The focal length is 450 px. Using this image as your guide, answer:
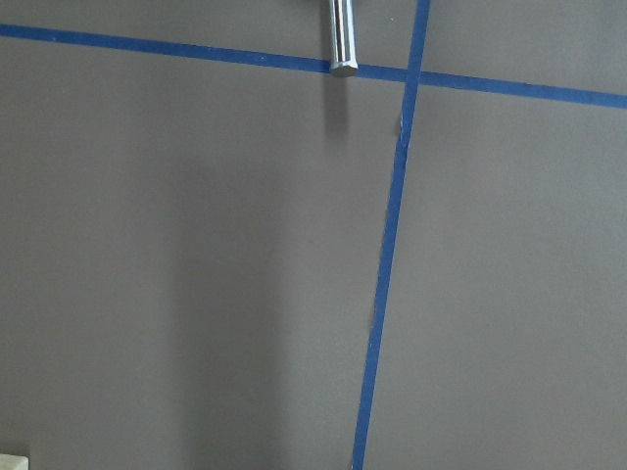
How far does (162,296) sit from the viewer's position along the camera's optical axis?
1.227 ft

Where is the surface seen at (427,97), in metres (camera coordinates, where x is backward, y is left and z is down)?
(-0.354, -0.088, -0.106)

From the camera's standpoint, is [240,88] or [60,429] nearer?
[240,88]

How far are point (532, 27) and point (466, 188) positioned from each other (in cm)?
13.2

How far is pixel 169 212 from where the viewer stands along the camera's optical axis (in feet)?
1.210

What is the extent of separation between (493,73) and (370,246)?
16.4 centimetres

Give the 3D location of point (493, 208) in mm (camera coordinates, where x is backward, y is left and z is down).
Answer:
(-358, -141, -20)

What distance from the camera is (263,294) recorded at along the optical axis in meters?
0.370

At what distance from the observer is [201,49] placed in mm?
358

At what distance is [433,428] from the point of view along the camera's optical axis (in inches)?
14.67

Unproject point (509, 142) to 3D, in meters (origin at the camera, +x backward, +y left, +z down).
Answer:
(-0.354, -0.153, -0.071)

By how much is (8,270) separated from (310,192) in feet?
0.858

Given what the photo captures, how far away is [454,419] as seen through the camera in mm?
371

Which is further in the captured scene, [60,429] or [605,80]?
[60,429]

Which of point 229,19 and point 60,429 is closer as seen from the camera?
point 229,19

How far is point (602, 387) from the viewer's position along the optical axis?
1.197 ft

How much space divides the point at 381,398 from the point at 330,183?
18.1cm

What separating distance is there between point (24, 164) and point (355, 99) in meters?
0.274

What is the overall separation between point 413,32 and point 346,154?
0.107 m

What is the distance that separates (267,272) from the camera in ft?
1.210

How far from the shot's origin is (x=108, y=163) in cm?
36.8
